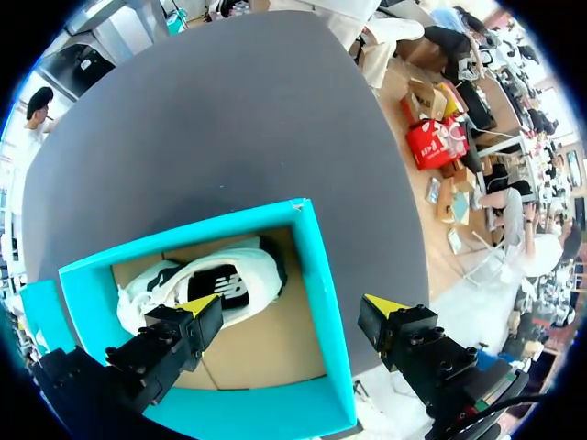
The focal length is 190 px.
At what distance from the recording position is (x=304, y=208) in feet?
0.480

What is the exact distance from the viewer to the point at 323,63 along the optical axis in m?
0.311

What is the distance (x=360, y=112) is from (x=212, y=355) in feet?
1.693

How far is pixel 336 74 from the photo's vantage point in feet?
1.022

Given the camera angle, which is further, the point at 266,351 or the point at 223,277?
the point at 266,351

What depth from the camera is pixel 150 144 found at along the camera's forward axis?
0.269m

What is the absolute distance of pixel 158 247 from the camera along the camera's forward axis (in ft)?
0.548

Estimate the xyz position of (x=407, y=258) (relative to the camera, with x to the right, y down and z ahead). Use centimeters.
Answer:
(20.8, 6.3, 30.2)

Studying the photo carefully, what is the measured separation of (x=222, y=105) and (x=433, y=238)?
1.456 m

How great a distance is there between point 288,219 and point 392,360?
156 millimetres

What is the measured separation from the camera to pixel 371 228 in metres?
0.297

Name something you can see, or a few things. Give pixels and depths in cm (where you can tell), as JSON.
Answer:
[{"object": "shoe", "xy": [212, 284], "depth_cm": 22.7}, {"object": "box", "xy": [315, 274]}]

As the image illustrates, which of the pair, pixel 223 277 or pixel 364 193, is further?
pixel 364 193

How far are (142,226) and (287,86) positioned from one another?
1.195 feet

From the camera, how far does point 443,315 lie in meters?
1.111

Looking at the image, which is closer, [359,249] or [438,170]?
[359,249]

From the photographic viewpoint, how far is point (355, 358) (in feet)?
0.927

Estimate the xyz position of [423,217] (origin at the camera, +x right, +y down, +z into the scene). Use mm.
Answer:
(910, -45, 1128)
